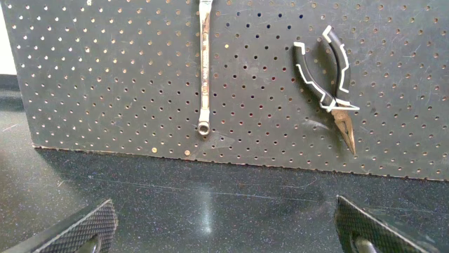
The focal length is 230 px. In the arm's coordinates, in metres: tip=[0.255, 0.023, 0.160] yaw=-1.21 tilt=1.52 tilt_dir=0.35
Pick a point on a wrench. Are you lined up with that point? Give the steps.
Wrench: pixel (203, 70)
Going straight down, the gripper lands: below the image
Offset right in the image ≈ -0.035 m
Offset up in the image ≈ 0.232 m
Image right, in the arm's axes = (cos(yaw), sin(yaw)) = (cos(-1.21), sin(-1.21)) = (0.353, -0.936)
Image up, in the arm's axes = (-sin(yaw), cos(yaw)) = (0.936, 0.353)
Move = offset right × image right + offset up × image up = -0.035 × (0.353, -0.936) + 0.232 × (0.936, 0.353) = (0.205, 0.115) m
Goal = tip + move = (0.255, 0.023) + (0.205, 0.115) = (0.460, 0.138) m
Length of the move = √(0.205² + 0.115²) = 0.235 m
Lined up (within 0.02 m)? 0.235 ≥ 0.02, so no
